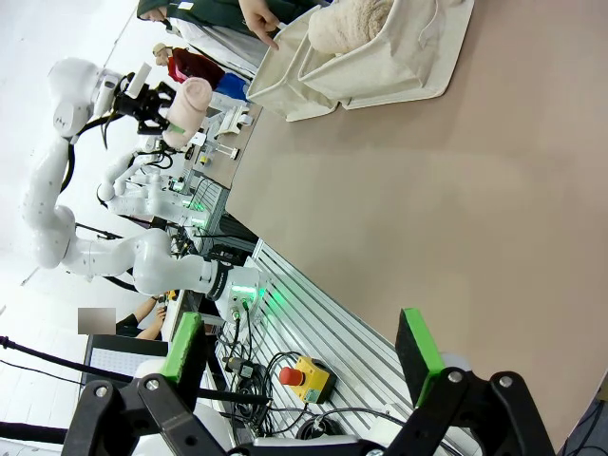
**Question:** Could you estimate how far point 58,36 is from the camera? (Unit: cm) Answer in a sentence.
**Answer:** In this image, the depth of point 58,36 is roughly 345.3 cm.

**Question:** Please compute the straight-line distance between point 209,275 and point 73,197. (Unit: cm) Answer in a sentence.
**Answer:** The Euclidean distance from point 209,275 to point 73,197 measures 430.3 cm.

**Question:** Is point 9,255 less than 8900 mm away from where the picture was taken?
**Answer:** yes

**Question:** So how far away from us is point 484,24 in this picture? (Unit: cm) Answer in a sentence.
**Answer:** In this image, the depth of point 484,24 is roughly 39.0 cm.

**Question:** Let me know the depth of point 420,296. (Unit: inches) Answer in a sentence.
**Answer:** The camera sees point 420,296 at a depth of 15.0 in.

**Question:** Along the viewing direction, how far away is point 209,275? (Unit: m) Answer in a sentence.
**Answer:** Point 209,275 has a depth from the camera of 1.017 m.

